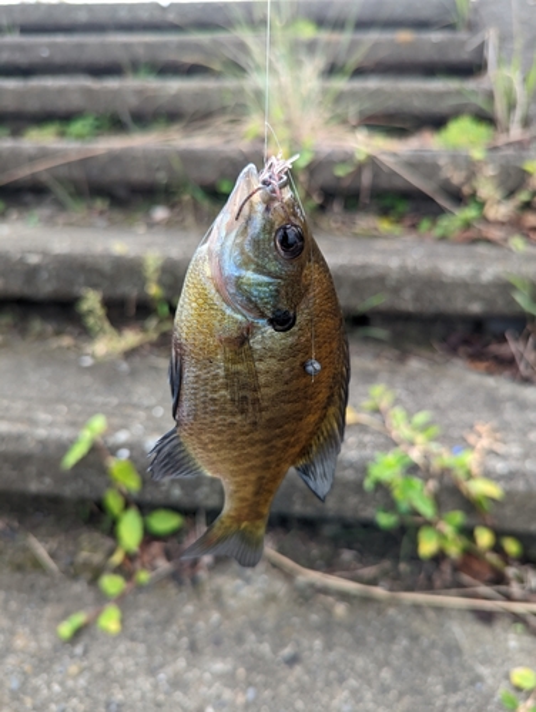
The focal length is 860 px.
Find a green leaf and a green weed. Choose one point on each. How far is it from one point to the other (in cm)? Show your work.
Green leaf: pixel (84, 442), depth ≈ 91.5 cm
Green weed: pixel (121, 529), depth ≈ 96.8 cm
Offset in the image plane ≈ 10.8 cm
Depth offset = 96.8 - 91.5 = 5.3 cm
Total distance = √(offset in the image plane² + depth offset²) = √(10.8² + 5.3²) = 12.0 cm
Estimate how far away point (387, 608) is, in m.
0.94
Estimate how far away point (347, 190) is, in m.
1.20
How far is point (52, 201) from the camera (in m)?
1.30
